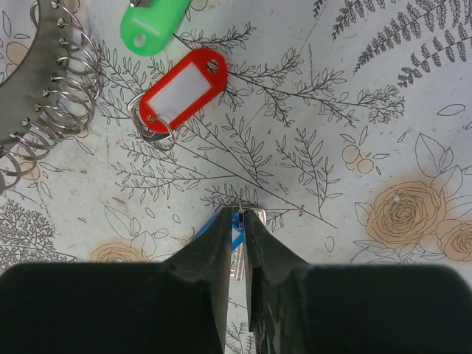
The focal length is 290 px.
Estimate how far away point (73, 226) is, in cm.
17.1
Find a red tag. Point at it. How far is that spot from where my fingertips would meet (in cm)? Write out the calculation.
Where the fingertips would meet: pixel (237, 216), depth ~ 14.9 cm
Red tag: pixel (189, 86), depth ~ 13.4 cm
Forward = object depth - fingertip depth = 13.4 - 14.9 = -1.5 cm
Right of the fingertips ~ -2.2 cm
Down from the fingertips ~ -6.2 cm
Distance = sqrt(forward**2 + right**2 + down**2) = sqrt((-1.5)**2 + (-2.2)**2 + (-6.2)**2) = 6.7 cm
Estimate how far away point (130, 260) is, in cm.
17.8
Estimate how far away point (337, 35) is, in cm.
12.6
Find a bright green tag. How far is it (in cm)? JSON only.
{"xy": [148, 27], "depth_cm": 12.0}
